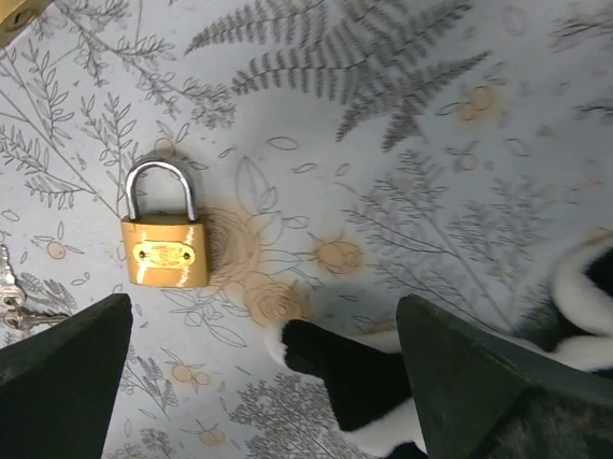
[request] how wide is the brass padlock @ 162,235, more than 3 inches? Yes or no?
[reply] no
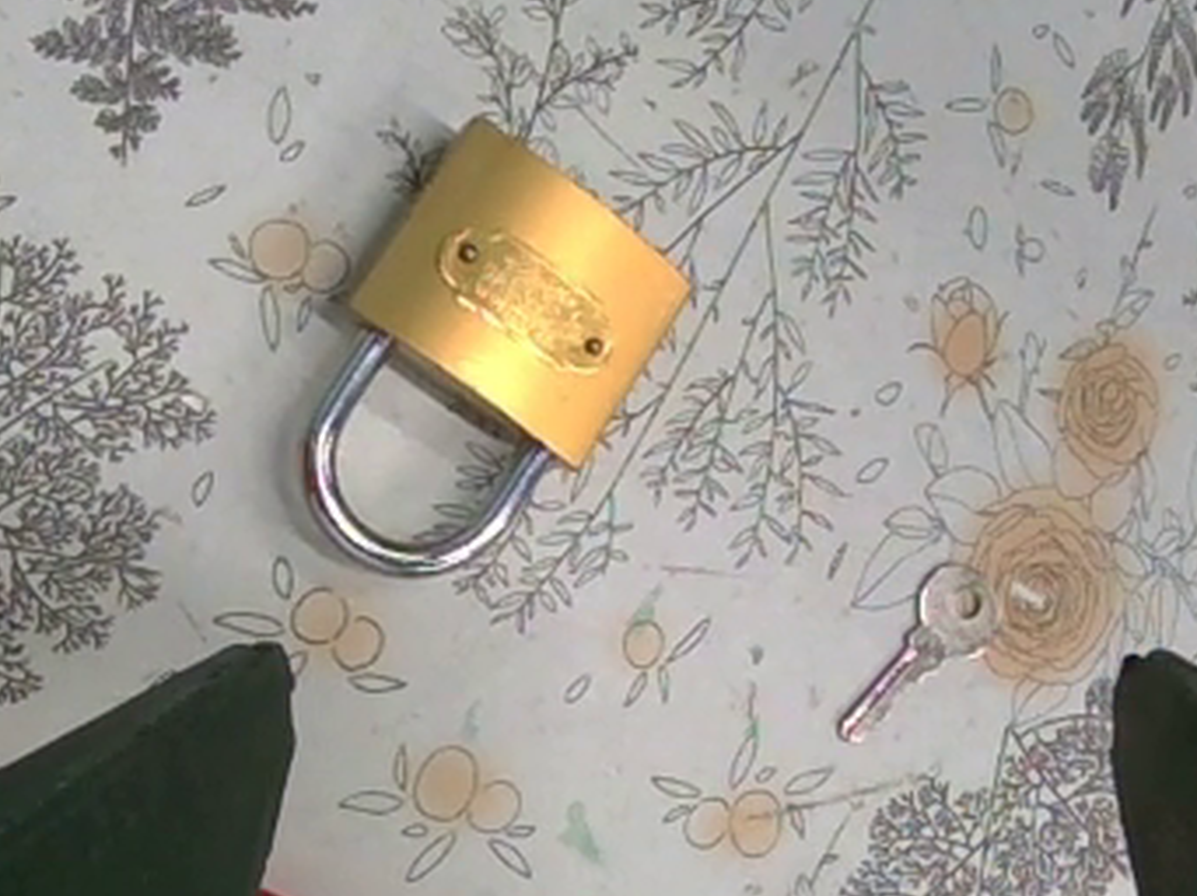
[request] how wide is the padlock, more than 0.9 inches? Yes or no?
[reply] yes
